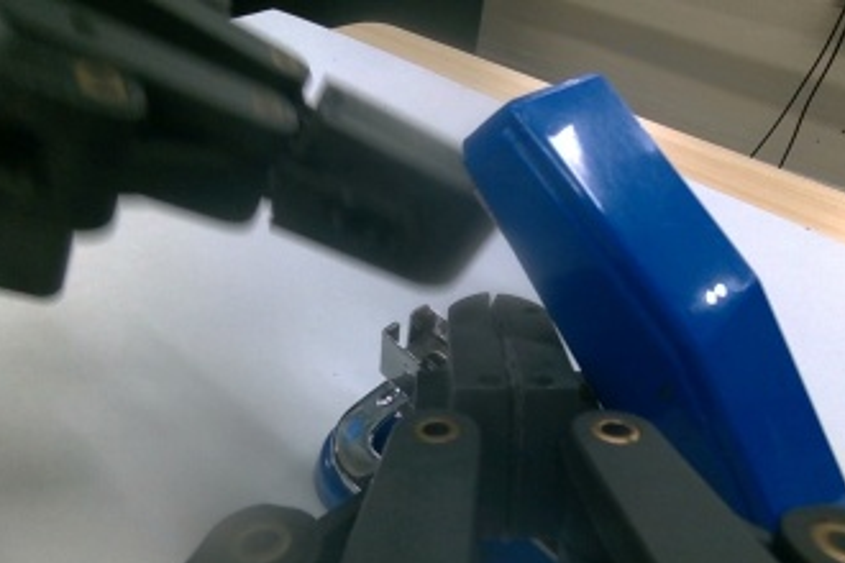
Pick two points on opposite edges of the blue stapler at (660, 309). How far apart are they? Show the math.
Real size: about 2.5 cm
Edge pixels: (577, 357), (744, 262)
Size in the image = sqrt((744 - 577)^2 + (357 - 262)^2) = 192 px
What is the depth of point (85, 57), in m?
0.065
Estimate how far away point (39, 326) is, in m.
0.174
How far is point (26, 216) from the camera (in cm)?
6.8
